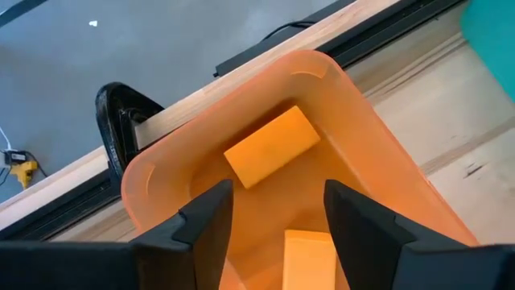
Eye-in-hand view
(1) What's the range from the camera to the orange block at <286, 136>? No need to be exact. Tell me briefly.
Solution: About 0.18 meters from the camera.
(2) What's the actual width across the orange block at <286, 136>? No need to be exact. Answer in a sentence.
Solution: It's about 0.03 meters across.
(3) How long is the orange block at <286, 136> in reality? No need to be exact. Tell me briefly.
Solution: Looks like 0.06 meters.
